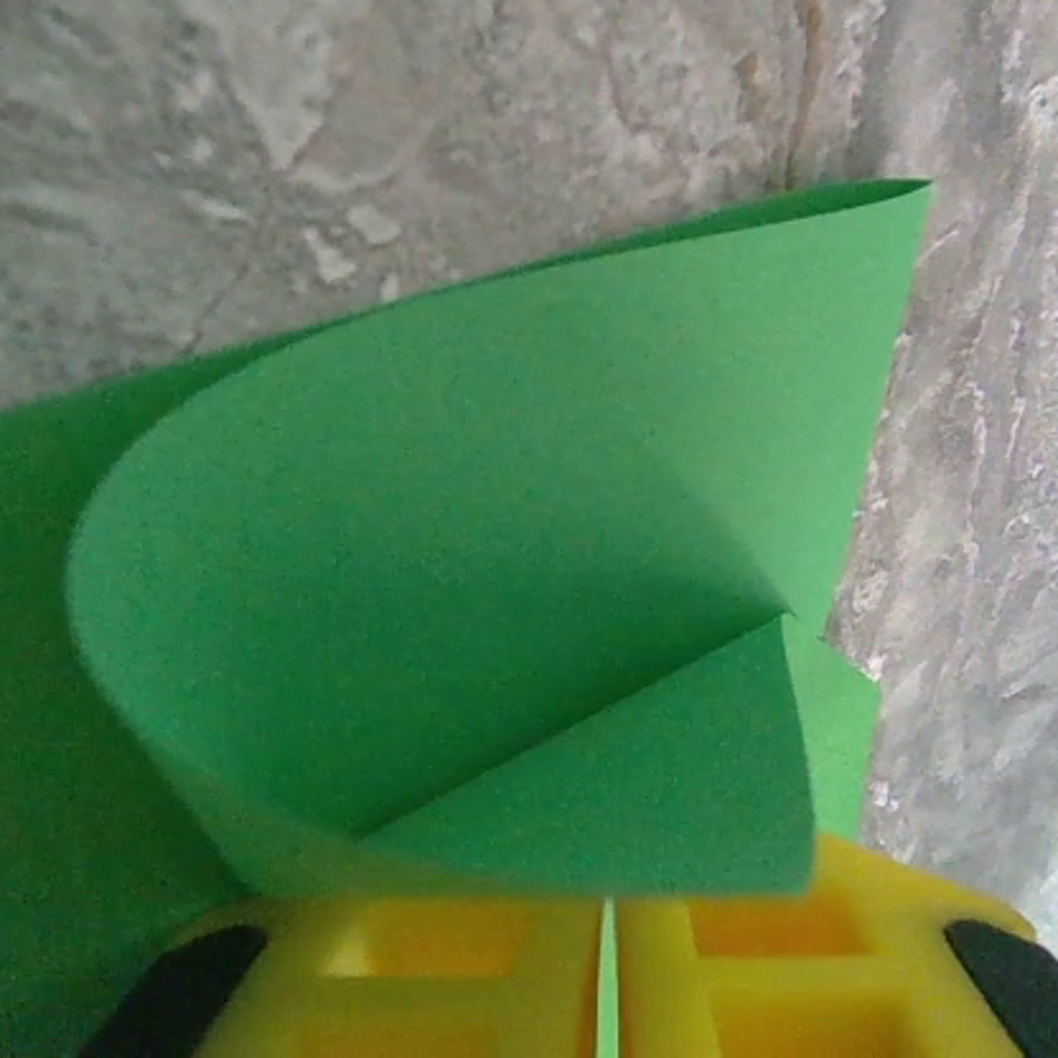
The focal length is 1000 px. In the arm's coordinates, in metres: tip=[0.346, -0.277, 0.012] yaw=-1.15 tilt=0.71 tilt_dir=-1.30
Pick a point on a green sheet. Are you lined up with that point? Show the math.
Green sheet: pixel (367, 560)
Where the gripper would land if lowered straight down: (590, 821)
Error right in the picture ≈ -0.018 m
Error up in the picture ≈ 0.041 m
Picture right, in the arm's axes = (cos(yaw), sin(yaw)) = (cos(-1.15), sin(-1.15)) = (0.408, -0.913)
Picture up, in the arm's axes = (-sin(yaw), cos(yaw)) = (0.913, 0.408)
Move = error right × picture right + error up × picture up = -0.018 × (0.408, -0.913) + 0.041 × (0.913, 0.408) = (0.030, 0.033) m
Goal = tip + move = (0.346, -0.277) + (0.030, 0.033) = (0.376, -0.244) m
Distance to move = √(0.030² + 0.033²) = 0.045 m
Lined up (within 0.02 m)? 0.045 ≥ 0.02, so no
